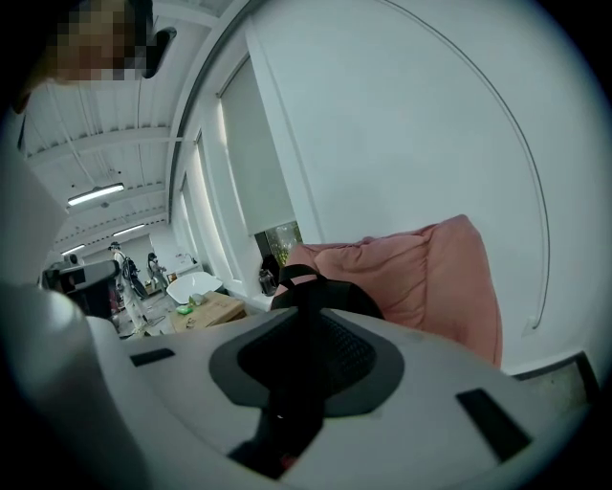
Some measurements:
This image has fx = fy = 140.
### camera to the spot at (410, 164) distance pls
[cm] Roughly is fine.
about 33 centimetres

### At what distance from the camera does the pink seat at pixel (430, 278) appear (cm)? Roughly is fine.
about 30 centimetres

